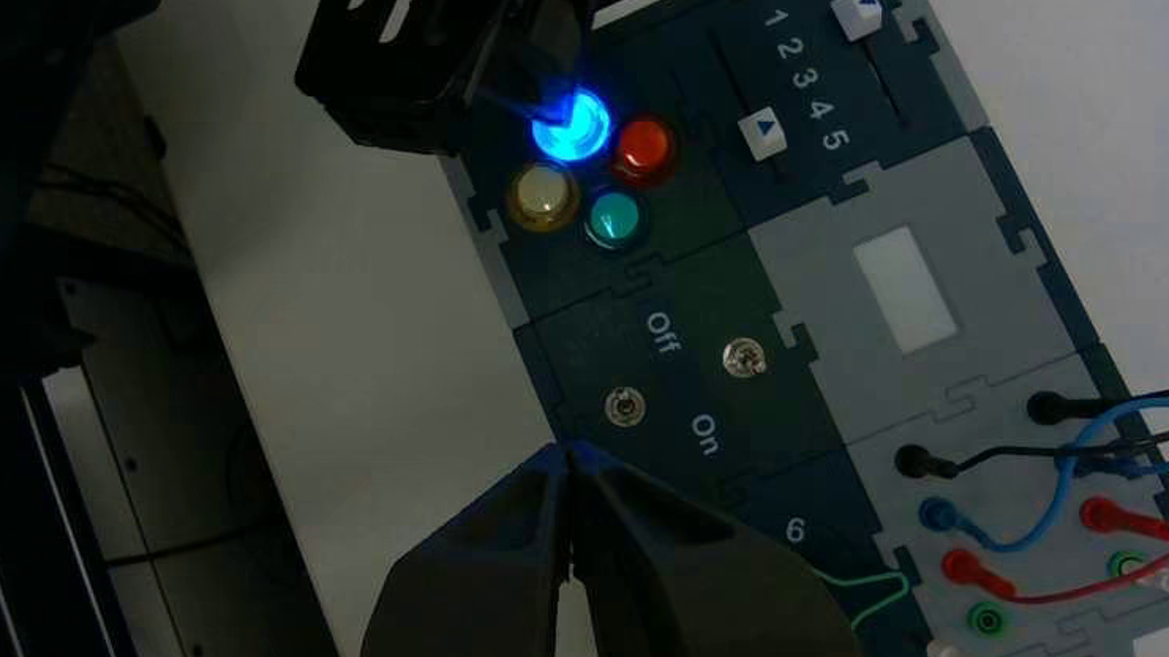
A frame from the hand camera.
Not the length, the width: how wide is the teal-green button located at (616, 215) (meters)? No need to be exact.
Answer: Around 0.02 meters.
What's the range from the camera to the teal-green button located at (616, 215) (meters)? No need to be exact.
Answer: Around 0.28 meters.
